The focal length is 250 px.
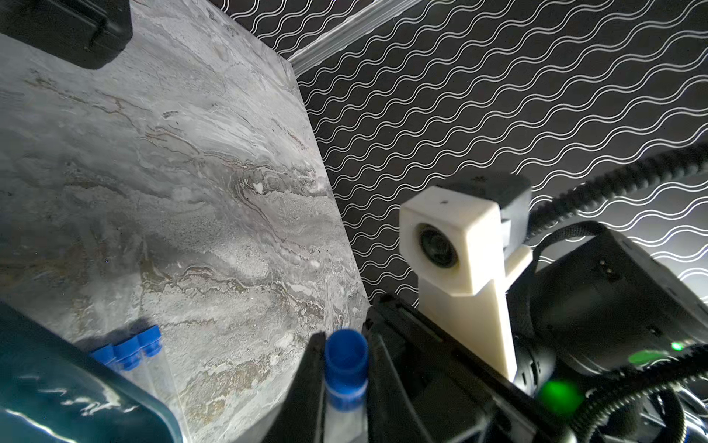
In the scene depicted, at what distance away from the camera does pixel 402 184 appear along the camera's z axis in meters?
0.66

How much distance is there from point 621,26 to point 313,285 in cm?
75.8

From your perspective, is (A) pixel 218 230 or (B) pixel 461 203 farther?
(A) pixel 218 230

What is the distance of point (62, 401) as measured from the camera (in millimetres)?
145

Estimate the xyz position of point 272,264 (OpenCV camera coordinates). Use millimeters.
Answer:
(-115, 77, 375)

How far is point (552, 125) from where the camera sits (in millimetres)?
533

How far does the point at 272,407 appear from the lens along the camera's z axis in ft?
1.00

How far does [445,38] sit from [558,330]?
0.64 m

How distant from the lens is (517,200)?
0.10m

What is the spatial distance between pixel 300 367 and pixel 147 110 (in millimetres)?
310

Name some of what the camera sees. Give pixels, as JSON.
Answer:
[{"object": "clear test tube", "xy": [346, 387]}]

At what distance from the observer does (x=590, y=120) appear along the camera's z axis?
20.06 inches

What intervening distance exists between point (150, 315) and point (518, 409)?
26.8 centimetres

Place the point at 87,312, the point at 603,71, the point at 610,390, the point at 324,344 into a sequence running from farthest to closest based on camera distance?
the point at 603,71, the point at 87,312, the point at 610,390, the point at 324,344

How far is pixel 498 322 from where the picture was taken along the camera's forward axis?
105 millimetres

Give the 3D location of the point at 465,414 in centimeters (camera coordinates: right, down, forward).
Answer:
(4.5, 7.3, 9.4)

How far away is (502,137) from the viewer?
566 millimetres

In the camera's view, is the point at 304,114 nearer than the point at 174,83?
No
